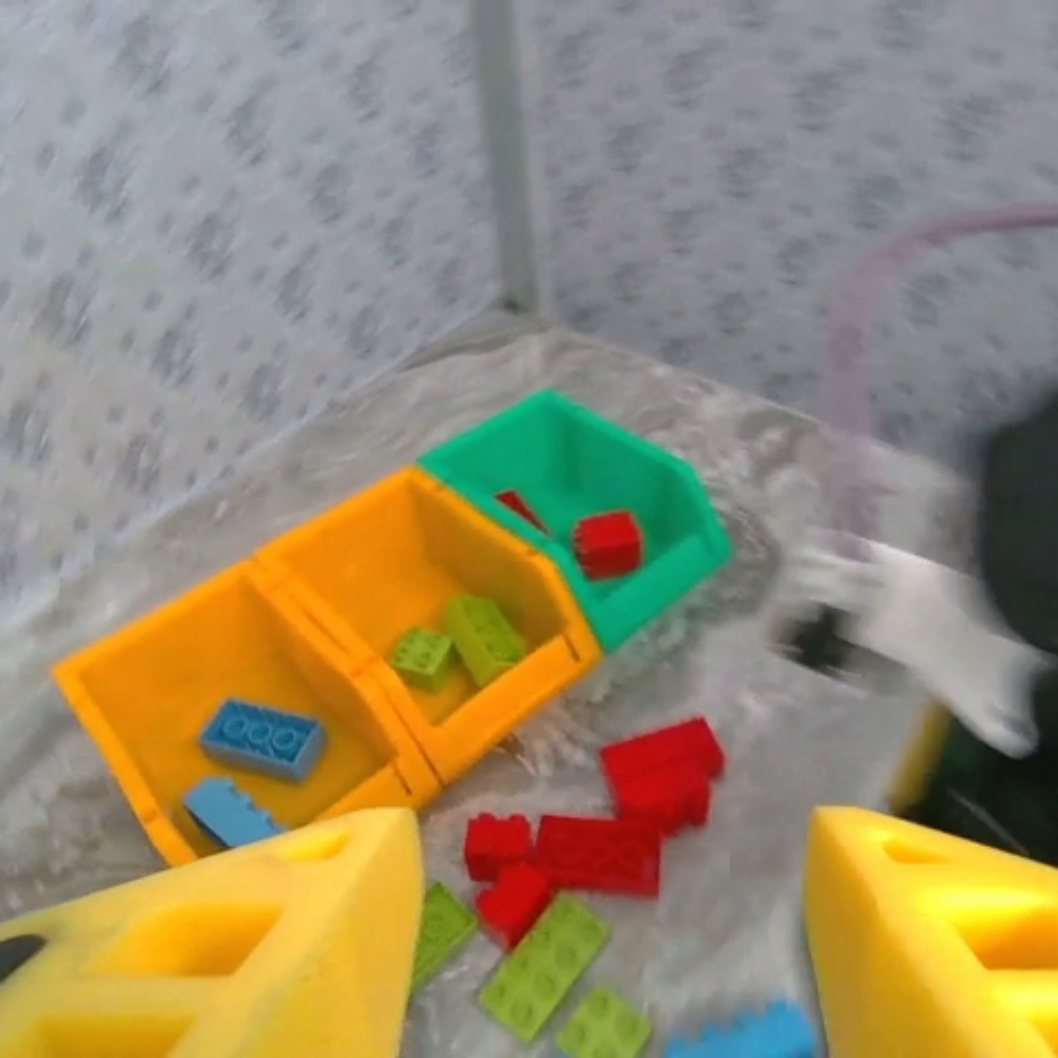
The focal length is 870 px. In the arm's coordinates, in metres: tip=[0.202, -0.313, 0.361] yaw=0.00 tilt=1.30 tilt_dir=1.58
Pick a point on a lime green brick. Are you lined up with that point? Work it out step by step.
Lime green brick: at (560, 946)
Spot straight below the gripper: below the picture
Offset right in the picture ≈ -0.036 m
Offset up in the picture ≈ 0.134 m
Picture right, in the arm's axes = (cos(yaw), sin(yaw)) = (cos(0.00), sin(0.00)) = (1.000, 0.000)
Picture up, in the arm's axes = (-sin(yaw), cos(yaw)) = (0.000, 1.000)
Move = offset right × picture right + offset up × picture up = -0.036 × (1.000, 0.000) + 0.134 × (0.000, 1.000) = (-0.036, 0.134) m
New position = tip + move = (0.202, -0.313) + (-0.036, 0.134) = (0.166, -0.179) m
Distance to move = √((-0.036)² + 0.134²) = 0.139 m
Lined up (within 0.02 m)? 0.139 ≥ 0.02, so no
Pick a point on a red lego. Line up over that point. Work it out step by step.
Red lego: at (497, 843)
Spot straight below the gripper: below the picture
Offset right in the picture ≈ -0.068 m
Offset up in the picture ≈ 0.175 m
Picture right, in the arm's axes = (cos(yaw), sin(yaw)) = (cos(0.00), sin(0.00)) = (1.000, 0.000)
Picture up, in the arm's axes = (-sin(yaw), cos(yaw)) = (0.000, 1.000)
Move = offset right × picture right + offset up × picture up = -0.068 × (1.000, 0.000) + 0.175 × (0.000, 1.000) = (-0.068, 0.175) m
New position = tip + move = (0.202, -0.313) + (-0.068, 0.175) = (0.134, -0.138) m
Distance to move = √((-0.068)² + 0.175²) = 0.188 m
Already lined up (within 0.02 m)? 0.188 ≥ 0.02, so no
